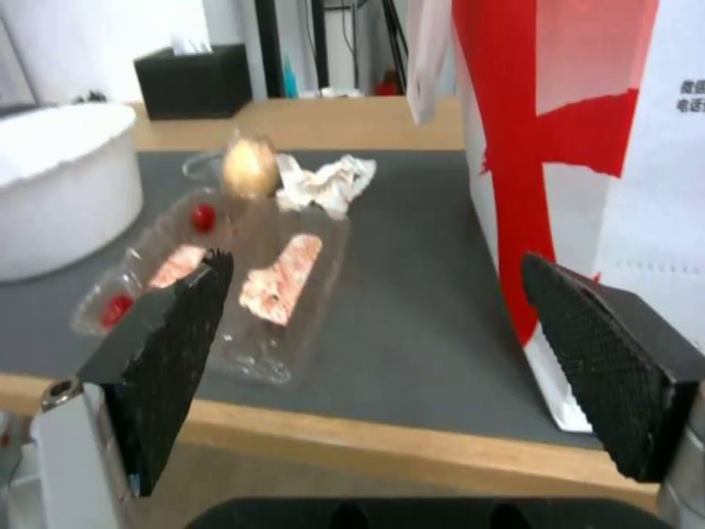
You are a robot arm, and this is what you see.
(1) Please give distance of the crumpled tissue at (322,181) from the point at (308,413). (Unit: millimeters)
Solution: My estimate is 270 millimeters.
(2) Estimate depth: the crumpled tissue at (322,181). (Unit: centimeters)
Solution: Looks like 48 centimeters.
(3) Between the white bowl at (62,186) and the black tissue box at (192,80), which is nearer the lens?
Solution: The white bowl is nearer the lens.
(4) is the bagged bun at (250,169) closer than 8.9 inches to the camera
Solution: nope
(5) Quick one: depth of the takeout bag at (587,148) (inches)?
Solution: That's 7 inches.
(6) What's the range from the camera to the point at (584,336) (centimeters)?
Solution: Maybe 9 centimeters.
